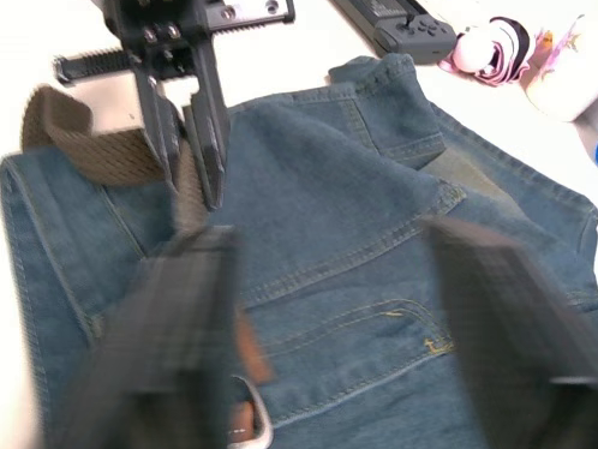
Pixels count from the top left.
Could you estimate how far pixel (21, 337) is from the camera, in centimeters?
22.6
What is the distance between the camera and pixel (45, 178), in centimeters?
26.6
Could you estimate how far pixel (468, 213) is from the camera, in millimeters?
330
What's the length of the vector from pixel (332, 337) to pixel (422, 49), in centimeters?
35.8
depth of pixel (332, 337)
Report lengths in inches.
10.3
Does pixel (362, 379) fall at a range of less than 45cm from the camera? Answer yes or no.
yes
